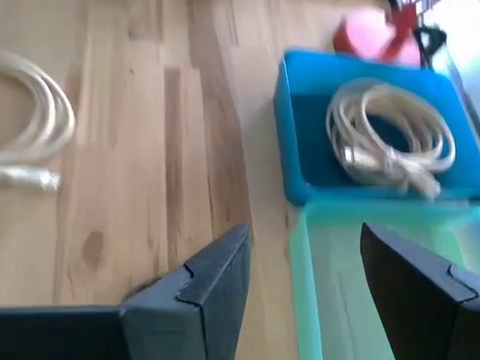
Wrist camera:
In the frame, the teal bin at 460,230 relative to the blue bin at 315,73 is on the right.
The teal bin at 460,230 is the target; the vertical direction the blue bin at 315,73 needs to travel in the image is down.
